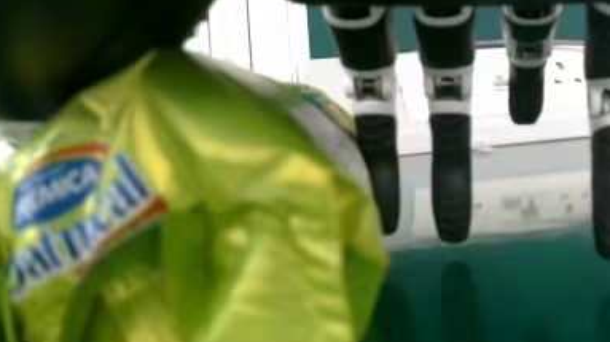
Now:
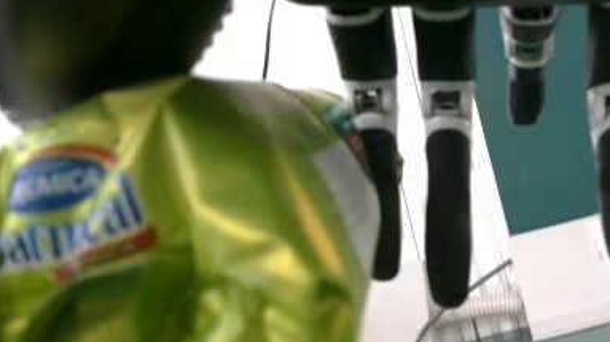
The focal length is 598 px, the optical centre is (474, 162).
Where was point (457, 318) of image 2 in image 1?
hidden
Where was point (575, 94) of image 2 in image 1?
out of view
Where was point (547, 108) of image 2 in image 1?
out of view
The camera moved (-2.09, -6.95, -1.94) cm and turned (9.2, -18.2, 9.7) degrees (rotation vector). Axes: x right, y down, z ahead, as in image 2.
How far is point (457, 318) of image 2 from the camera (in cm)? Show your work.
Same point in image 1: hidden, so can't triangulate
Depth ≈ 58.4 cm
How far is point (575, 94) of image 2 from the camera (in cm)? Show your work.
Same point in image 1: out of view, so can't triangulate
Depth ≈ 65.5 cm
